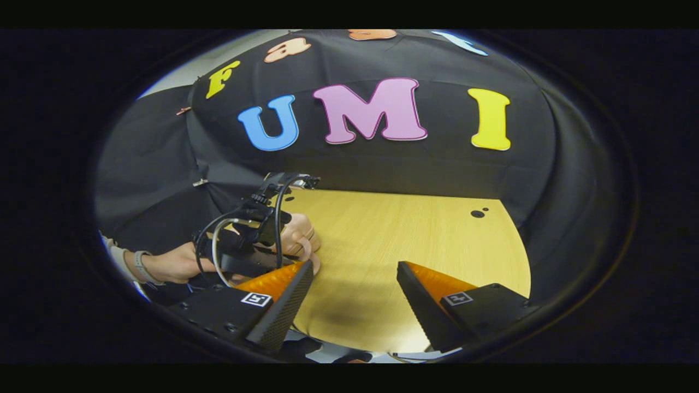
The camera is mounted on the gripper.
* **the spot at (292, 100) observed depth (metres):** 0.509
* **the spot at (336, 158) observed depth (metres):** 0.673
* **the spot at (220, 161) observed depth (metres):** 0.677
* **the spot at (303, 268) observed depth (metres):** 0.132
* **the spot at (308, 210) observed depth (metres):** 0.688
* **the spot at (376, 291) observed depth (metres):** 0.319
